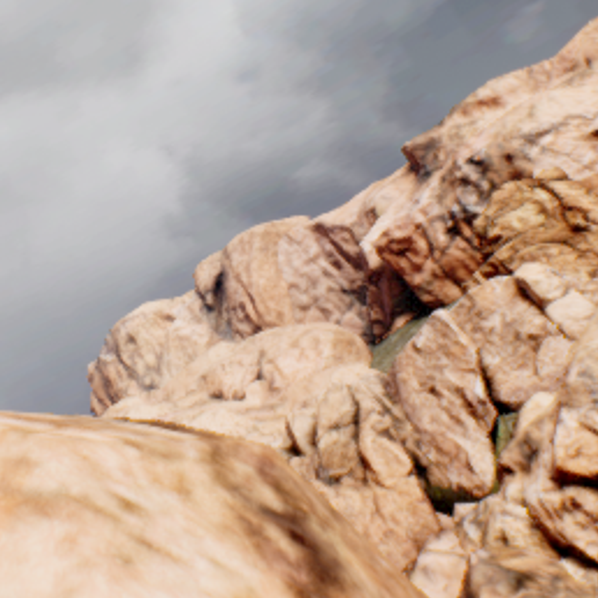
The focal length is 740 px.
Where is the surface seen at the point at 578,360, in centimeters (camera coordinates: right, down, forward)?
(1128, 212, 3614)

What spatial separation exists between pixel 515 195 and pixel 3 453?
45848 mm

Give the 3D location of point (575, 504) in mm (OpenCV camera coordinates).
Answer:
(10055, 7424, 33904)

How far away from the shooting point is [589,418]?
34160 millimetres

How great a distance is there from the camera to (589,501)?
33.6 m

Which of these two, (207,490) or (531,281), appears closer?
(207,490)

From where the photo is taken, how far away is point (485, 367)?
4306cm

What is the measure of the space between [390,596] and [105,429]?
1.26 m

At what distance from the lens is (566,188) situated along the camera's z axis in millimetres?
44577

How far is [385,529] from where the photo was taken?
132ft

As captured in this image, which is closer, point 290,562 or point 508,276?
point 290,562

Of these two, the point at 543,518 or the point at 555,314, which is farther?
the point at 555,314

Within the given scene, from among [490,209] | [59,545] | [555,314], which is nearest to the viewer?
[59,545]

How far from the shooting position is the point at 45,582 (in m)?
2.19

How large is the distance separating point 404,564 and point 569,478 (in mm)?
9329

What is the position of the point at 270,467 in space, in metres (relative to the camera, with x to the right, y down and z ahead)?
(-0.18, 0.72, 3.57)

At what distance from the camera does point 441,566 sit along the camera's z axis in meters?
36.8

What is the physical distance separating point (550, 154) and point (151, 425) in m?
46.4

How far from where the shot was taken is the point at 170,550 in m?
2.52

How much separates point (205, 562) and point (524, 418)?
38530 mm

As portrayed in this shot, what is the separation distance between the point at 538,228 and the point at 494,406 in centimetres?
1027

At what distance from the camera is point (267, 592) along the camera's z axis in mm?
2624

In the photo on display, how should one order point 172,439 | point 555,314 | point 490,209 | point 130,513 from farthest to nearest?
point 490,209
point 555,314
point 172,439
point 130,513
